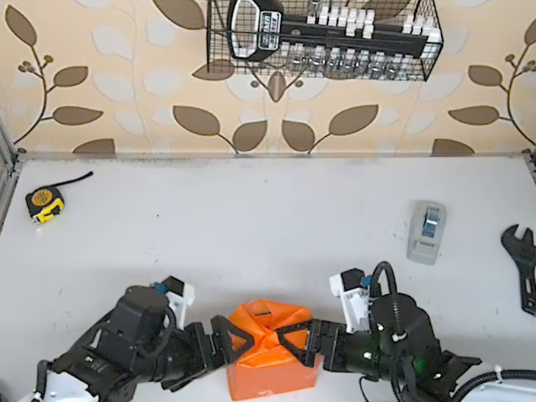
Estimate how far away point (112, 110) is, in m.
1.173
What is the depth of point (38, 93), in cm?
114.0
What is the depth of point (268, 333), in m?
0.816
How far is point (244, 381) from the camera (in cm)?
89.9
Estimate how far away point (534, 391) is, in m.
0.551
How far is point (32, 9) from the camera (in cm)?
100.3
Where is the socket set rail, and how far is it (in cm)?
(259, 27), 85.6 cm
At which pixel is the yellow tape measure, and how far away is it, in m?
(43, 202), 1.109 m
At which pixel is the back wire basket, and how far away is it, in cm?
(358, 14), 82.4 cm
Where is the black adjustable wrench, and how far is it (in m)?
(523, 250), 1.060 m
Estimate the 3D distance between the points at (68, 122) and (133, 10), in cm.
31.3
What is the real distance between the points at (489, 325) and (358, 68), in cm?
49.5
